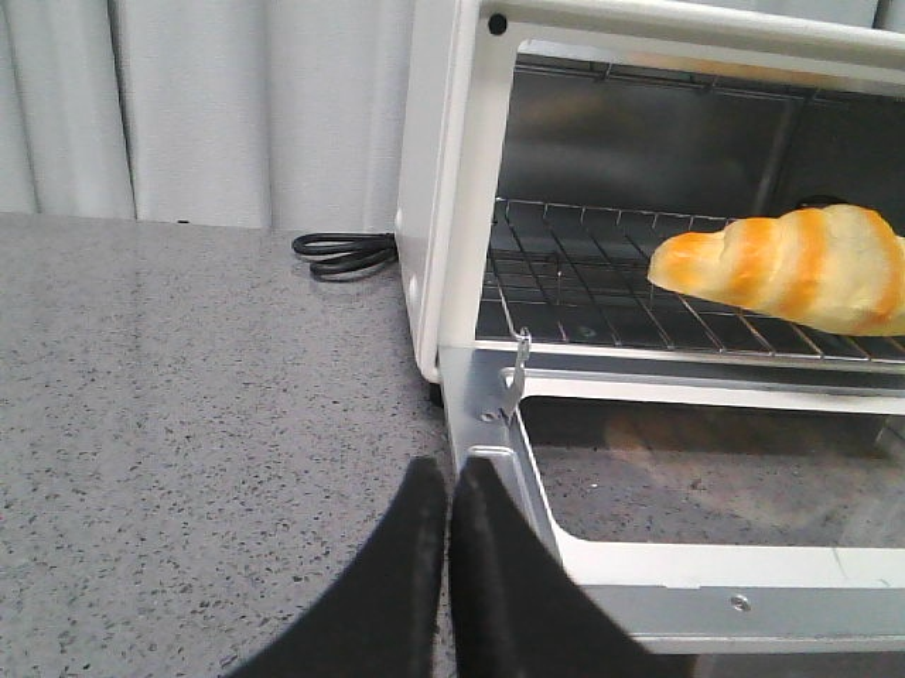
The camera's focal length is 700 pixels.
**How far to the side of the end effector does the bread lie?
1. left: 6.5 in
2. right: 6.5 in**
2

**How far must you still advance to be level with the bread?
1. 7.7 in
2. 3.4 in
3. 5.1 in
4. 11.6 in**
1

